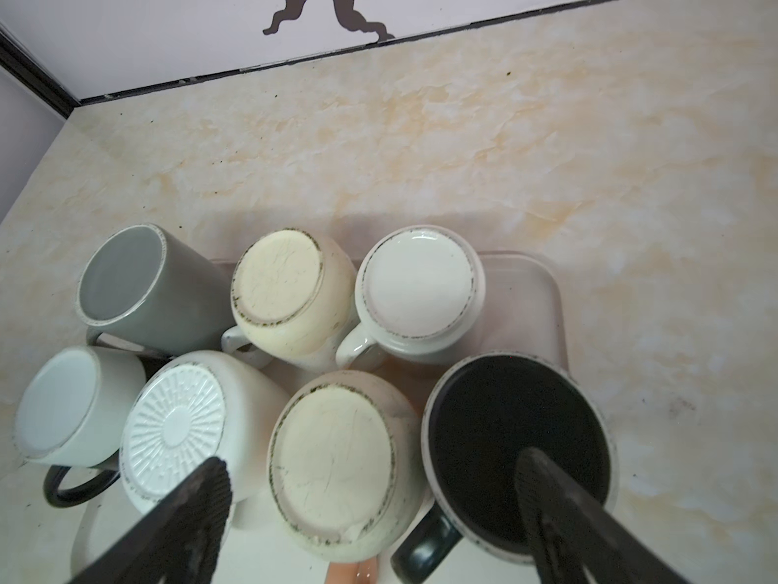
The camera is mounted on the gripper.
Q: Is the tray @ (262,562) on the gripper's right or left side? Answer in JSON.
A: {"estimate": "left"}
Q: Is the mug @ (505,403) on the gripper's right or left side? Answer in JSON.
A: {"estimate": "right"}
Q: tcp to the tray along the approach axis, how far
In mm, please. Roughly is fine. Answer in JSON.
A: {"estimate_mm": 67}
